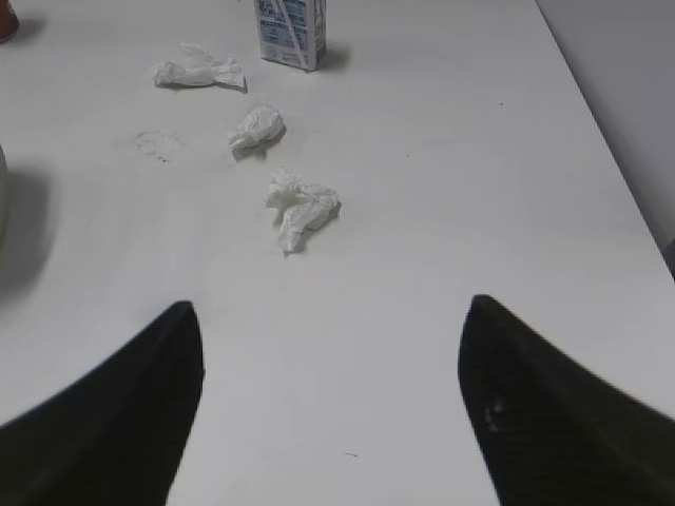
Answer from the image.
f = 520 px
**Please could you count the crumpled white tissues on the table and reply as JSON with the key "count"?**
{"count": 3}

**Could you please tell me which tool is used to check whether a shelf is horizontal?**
A spirit level

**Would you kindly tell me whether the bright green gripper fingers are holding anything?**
The fingers are black, and they're holding nothing.

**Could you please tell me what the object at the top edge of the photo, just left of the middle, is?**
It looks like a small white and blue carton.

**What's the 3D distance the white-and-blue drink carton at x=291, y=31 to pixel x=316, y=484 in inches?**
Somewhere around 16.1 inches.

